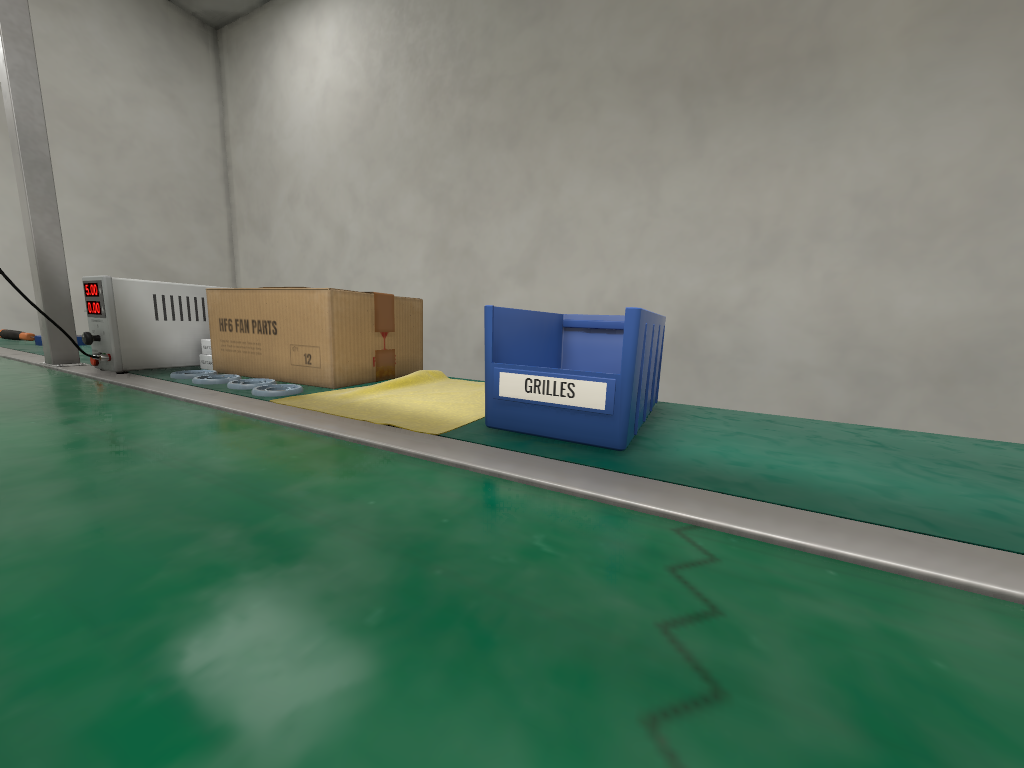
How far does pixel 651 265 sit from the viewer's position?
1.500 metres

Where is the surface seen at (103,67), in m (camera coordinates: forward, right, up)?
(2.074, -2.233, 1.730)

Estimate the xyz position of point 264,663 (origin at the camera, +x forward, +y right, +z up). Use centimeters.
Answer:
(12.5, -8.2, -9.2)

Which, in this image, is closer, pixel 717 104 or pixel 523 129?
pixel 717 104

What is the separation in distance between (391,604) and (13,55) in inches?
43.33

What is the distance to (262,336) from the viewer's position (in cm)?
61.9

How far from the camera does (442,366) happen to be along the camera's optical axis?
2022 millimetres

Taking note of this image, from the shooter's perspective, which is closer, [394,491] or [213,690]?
[213,690]

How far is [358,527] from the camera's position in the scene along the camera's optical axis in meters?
0.208

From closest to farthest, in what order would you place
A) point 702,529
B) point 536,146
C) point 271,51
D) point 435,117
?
point 702,529 → point 536,146 → point 435,117 → point 271,51

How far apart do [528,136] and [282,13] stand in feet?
6.147

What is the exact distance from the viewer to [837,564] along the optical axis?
0.626 feet

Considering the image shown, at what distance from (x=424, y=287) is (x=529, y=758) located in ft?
6.755

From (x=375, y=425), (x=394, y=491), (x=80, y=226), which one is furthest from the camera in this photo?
(x=80, y=226)

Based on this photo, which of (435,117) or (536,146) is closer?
(536,146)

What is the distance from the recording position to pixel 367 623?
5.63 inches

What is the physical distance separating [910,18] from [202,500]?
1.970 m

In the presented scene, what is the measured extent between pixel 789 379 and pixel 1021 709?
4.862ft

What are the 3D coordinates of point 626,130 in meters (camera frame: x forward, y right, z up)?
(1.480, 0.447, 0.989)

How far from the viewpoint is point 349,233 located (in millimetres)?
2202

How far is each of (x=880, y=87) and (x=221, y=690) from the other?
1875 mm

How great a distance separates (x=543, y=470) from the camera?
11.25 inches

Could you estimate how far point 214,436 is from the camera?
351 millimetres
